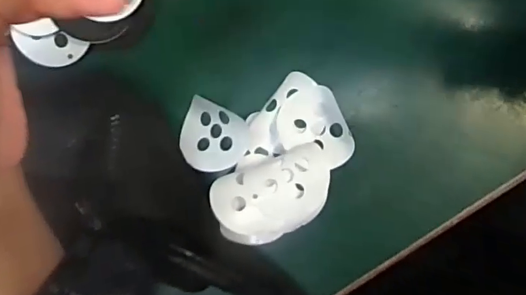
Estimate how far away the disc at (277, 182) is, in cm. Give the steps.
Edges: (215, 216), (330, 169)
Physical size ≈ 8.8 cm
Size in the image = sqrt((330 - 215)^2 + (216 - 169)^2) = 124 px
Focal length ≈ 440 px
Depth = focal length * physical size / size in the image = 440 * 8.8 / 124 = 31.2 cm
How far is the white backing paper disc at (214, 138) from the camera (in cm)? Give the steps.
Edges: (182, 124), (243, 155)
Physical size ≈ 5.0 cm
Size in the image = sqrt((243 - 182)^2 + (155 - 124)^2) = 68 px
Depth = focal length * physical size / size in the image = 440 * 5.0 / 68 = 32.4 cm
